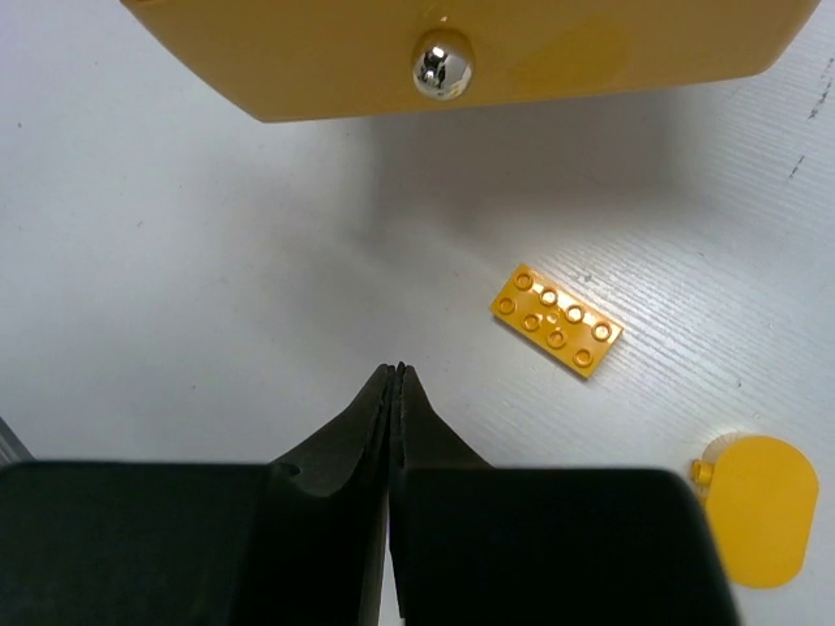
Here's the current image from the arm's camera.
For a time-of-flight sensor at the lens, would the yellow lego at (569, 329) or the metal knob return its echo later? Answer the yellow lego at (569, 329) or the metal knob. the yellow lego
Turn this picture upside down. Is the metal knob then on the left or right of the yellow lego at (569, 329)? right
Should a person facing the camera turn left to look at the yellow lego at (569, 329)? yes
